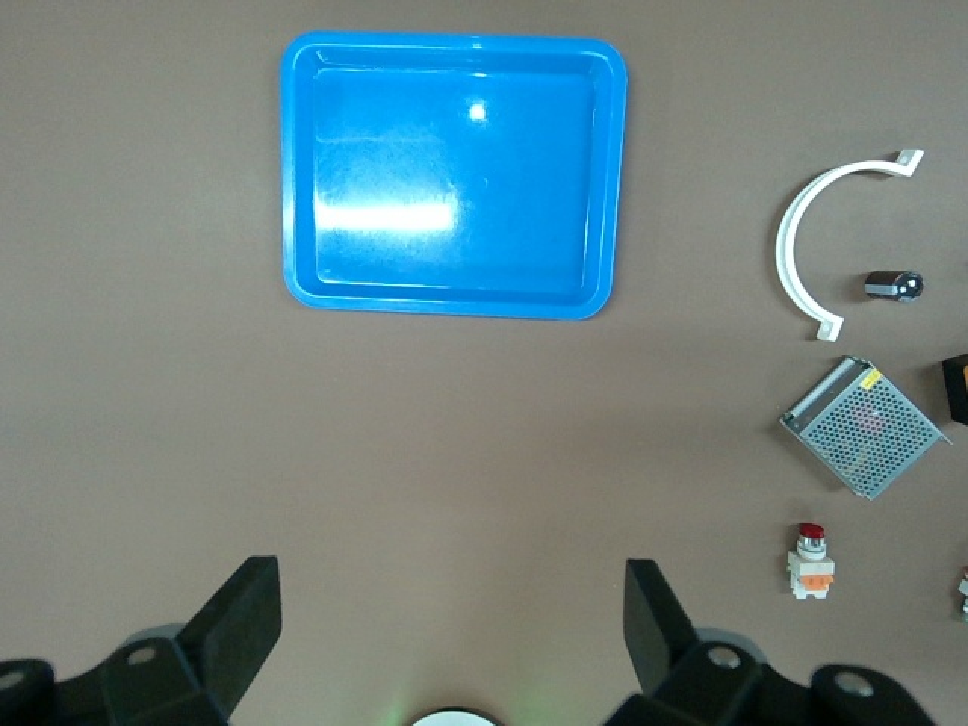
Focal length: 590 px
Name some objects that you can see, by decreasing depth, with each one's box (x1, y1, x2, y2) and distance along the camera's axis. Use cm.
1. blue plastic tray: [281, 32, 628, 319]; 59.9 cm
2. metal power supply: [780, 357, 950, 499]; 59.3 cm
3. small black silver cylinder: [865, 271, 924, 302]; 55.7 cm

